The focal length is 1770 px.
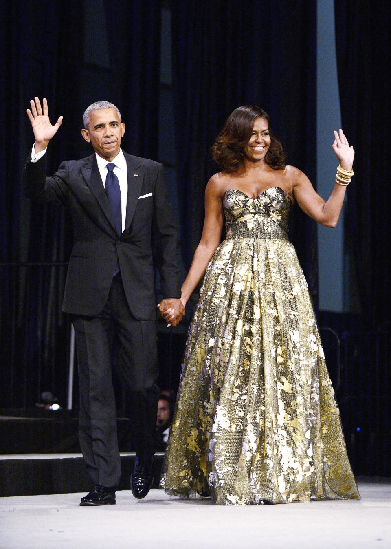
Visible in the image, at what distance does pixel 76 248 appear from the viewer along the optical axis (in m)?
6.73

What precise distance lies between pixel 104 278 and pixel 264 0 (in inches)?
201

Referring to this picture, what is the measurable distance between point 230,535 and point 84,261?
2.12 m

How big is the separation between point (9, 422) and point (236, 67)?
3.81m

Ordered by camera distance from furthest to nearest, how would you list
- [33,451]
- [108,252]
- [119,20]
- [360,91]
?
[119,20], [360,91], [33,451], [108,252]

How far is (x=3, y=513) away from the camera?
6016mm

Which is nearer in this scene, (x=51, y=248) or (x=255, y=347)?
(x=255, y=347)

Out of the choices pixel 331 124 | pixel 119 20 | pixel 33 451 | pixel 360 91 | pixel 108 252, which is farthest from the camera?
pixel 331 124

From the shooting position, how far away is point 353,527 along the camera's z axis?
5.09 metres

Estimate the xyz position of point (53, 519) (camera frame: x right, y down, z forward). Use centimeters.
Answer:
(-45, 77, 560)

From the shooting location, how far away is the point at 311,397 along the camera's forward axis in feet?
22.4

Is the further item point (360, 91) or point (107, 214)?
point (360, 91)

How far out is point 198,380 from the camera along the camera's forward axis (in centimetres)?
697

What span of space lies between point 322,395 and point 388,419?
146 inches

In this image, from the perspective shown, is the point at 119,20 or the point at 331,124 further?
the point at 331,124

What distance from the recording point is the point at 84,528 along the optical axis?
5133mm

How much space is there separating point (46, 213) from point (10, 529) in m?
8.13

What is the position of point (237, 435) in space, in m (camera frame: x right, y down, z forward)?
(0.16, 0.60, 6.58)

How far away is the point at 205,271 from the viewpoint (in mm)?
7359

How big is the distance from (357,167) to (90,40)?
4615mm

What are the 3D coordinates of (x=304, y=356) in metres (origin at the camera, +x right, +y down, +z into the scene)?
(0.42, 0.31, 6.82)

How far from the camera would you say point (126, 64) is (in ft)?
42.0

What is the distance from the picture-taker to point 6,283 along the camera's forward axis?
12.9 metres
